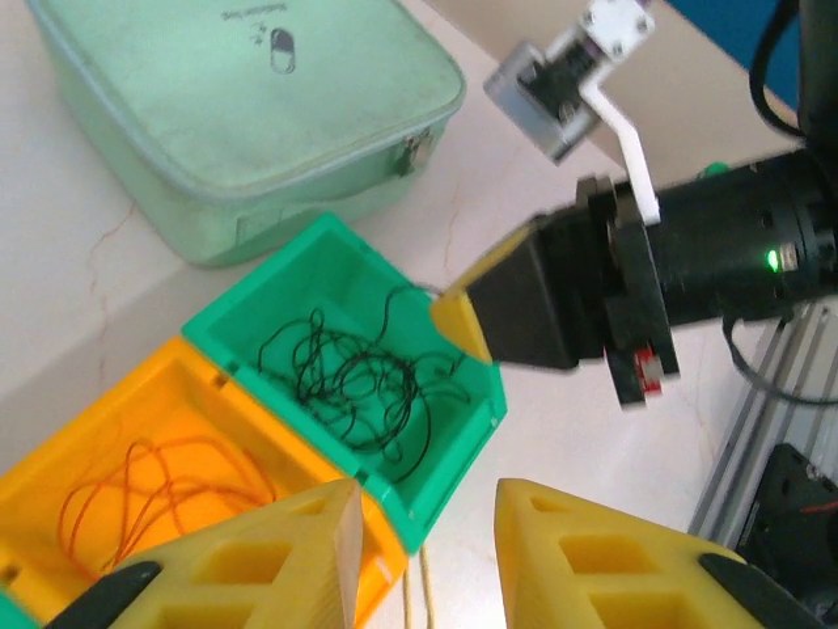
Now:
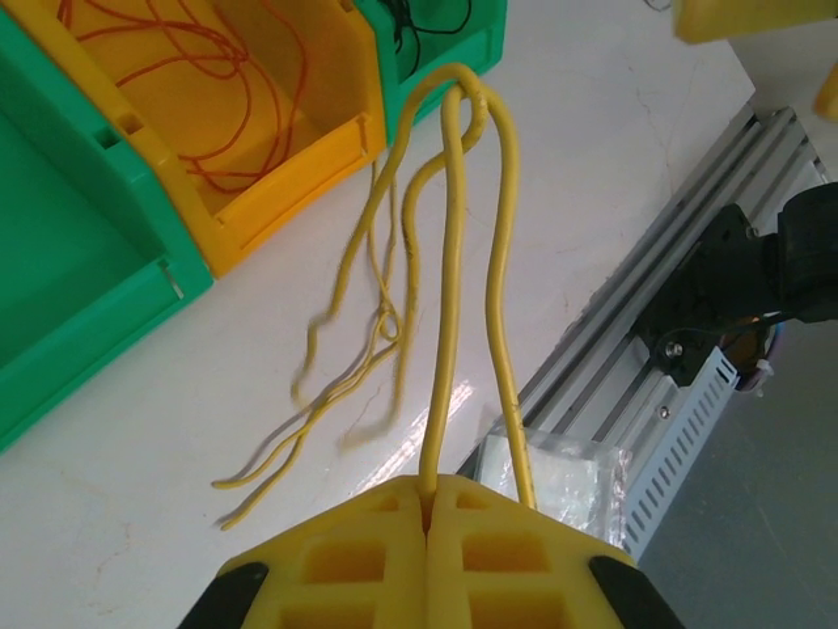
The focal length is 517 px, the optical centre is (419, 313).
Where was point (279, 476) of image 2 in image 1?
out of view
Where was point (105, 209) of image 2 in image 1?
out of view
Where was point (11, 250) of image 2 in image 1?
out of view
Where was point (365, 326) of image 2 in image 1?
out of view
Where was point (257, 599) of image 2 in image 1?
on the gripper
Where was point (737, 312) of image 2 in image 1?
[824, 603]
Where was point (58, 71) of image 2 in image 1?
out of view
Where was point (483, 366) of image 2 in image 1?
out of view
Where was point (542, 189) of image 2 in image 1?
hidden
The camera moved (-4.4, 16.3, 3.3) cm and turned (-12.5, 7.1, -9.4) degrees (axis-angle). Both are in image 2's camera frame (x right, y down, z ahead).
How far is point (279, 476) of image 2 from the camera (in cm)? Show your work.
Same point in image 1: out of view, so can't triangulate
Estimated depth: about 26.0 cm
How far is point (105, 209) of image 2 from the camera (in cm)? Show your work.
Same point in image 1: out of view, so can't triangulate
Estimated depth: about 22.7 cm
